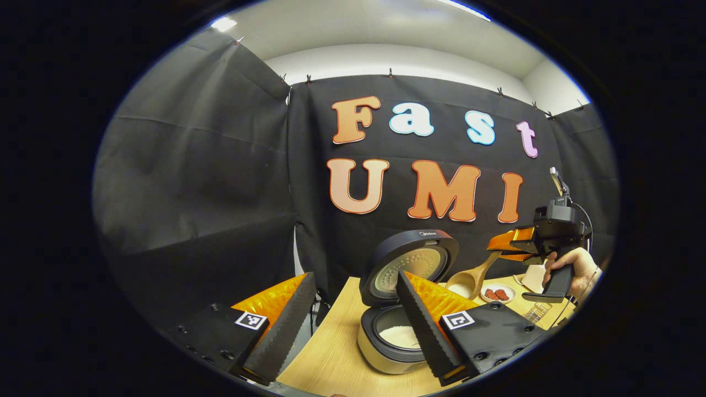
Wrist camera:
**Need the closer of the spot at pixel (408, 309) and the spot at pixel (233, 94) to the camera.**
the spot at pixel (408, 309)

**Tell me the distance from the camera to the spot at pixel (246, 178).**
24.9 inches

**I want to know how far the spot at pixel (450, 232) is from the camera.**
30.9 inches

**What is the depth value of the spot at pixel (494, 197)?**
27.8 inches

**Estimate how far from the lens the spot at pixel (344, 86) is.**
34.4 inches

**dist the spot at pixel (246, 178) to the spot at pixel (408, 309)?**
29.4 inches

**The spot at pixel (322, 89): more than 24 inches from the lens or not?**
yes

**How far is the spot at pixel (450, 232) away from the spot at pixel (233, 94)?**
48.4 inches

